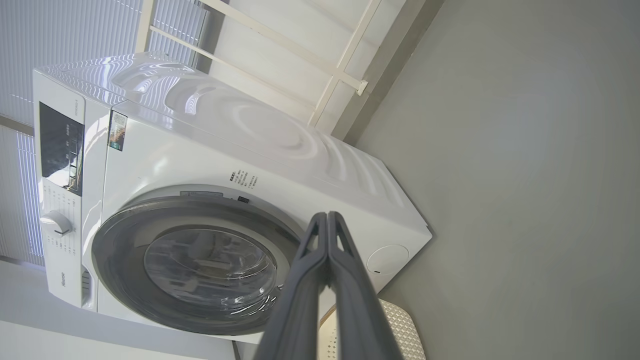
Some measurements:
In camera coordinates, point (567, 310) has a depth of 31.7 cm.
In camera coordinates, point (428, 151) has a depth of 70.9 cm.
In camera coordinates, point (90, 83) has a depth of 37.7 cm.
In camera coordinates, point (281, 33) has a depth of 98.4 cm.
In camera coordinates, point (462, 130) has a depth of 61.7 cm.
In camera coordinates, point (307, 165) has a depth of 51.6 cm.
